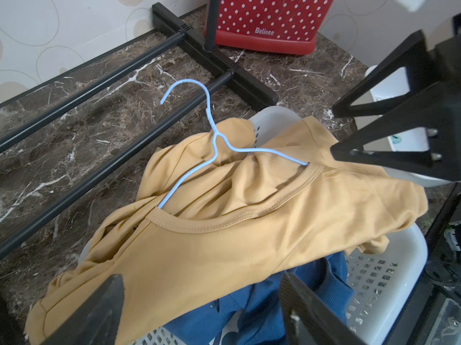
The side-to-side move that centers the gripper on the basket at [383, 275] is 0.22 meters to the right.
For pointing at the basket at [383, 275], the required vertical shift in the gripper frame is down.
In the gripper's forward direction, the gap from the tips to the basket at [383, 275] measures 0.10 meters.
